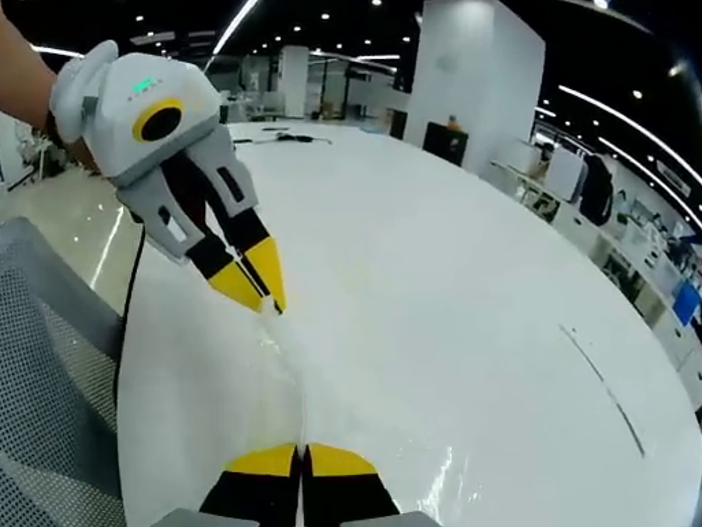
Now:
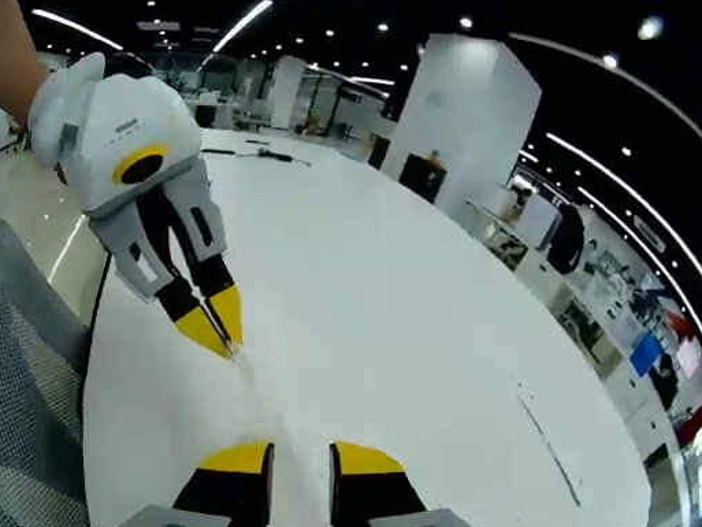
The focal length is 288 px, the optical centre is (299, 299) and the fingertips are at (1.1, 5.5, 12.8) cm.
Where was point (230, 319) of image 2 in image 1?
[268, 273]
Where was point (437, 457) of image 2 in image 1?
[496, 415]
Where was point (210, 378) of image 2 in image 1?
[250, 349]
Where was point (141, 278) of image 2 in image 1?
[171, 240]
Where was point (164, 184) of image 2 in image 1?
[188, 148]
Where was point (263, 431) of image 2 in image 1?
[309, 405]
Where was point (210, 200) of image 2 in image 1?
[236, 159]
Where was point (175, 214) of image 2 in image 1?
[202, 174]
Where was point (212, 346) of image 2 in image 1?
[250, 303]
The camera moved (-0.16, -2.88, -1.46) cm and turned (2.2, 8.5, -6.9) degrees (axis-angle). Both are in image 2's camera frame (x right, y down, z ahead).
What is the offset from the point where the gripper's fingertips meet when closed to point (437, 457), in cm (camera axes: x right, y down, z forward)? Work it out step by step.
In image 1: (496, 415)
Lens distortion: too large to triangulate
Depth ≈ 25.3 cm
Right of the camera ≈ 15.0 cm
Down from the camera ≈ 17.3 cm
Offset = (right, down, depth) - fingertips = (15.0, 17.3, 25.3) - (1.1, 5.5, 12.8) = (13.9, 11.8, 12.5) cm
Between the fingers? no
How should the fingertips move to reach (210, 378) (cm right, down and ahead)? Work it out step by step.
In image 1: (250, 349)
Lens distortion: too large to triangulate
Depth ≈ 26.2 cm
Right of the camera ≈ -8.7 cm
Down from the camera ≈ 7.7 cm
Offset = (right, down, depth) - fingertips = (-8.7, 7.7, 26.2) - (1.1, 5.5, 12.8) = (-9.8, 2.2, 13.4) cm
Between the fingers? no
